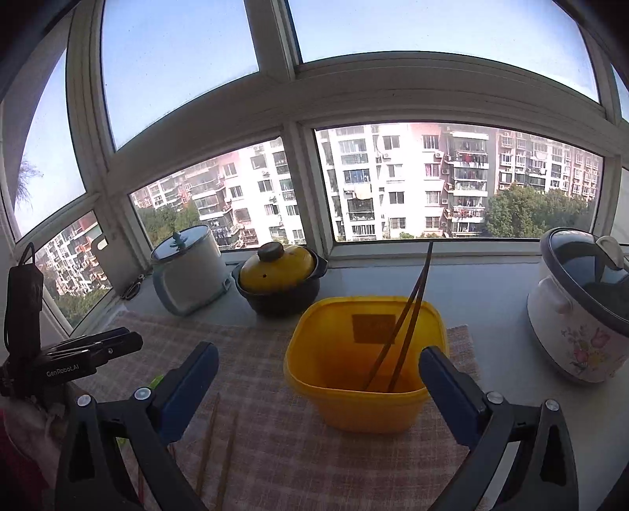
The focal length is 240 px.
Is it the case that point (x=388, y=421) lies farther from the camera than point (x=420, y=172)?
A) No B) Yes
A)
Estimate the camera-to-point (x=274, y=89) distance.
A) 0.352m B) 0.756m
A)
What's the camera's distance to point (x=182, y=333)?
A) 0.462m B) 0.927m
A)
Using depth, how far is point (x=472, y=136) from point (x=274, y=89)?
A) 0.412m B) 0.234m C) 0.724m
A)
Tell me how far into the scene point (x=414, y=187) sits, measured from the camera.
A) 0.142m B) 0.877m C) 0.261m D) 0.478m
D)
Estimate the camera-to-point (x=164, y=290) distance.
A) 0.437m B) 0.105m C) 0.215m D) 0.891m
A)
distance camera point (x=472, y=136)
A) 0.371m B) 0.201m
A)
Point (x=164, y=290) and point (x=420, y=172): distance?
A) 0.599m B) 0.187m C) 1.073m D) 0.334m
A)
